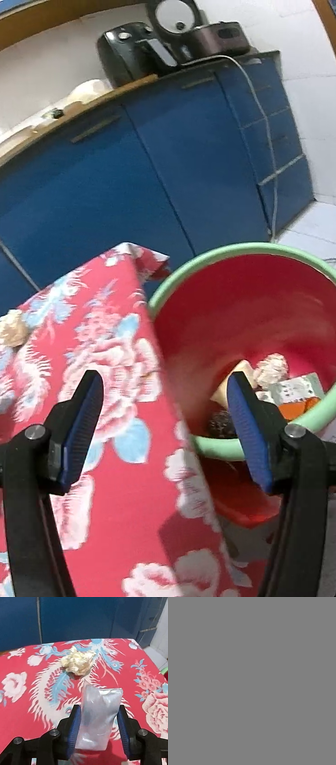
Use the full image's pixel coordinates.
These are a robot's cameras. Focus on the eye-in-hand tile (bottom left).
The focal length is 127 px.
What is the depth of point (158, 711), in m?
0.22
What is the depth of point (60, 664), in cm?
26.0
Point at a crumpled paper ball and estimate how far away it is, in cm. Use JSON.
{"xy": [78, 662], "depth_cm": 21.5}
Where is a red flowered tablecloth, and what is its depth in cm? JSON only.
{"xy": [0, 699], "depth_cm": 17.9}
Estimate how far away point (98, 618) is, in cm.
65.4
